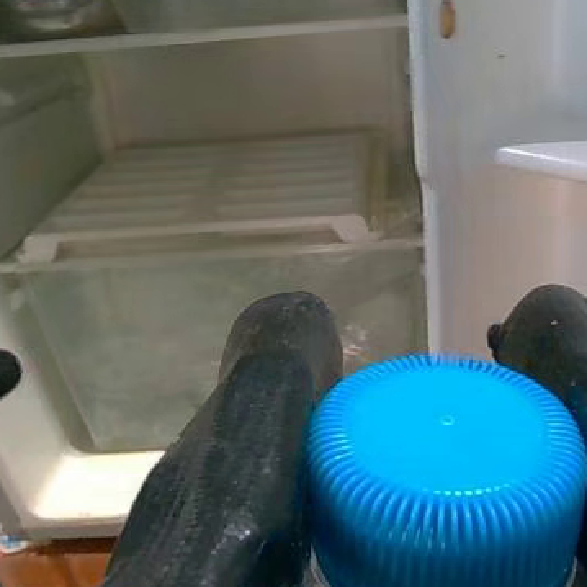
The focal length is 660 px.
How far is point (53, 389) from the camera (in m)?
0.627
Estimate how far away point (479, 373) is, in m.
0.078
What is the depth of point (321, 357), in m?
0.085
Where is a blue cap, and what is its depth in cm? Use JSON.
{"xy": [448, 465], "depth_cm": 6.4}
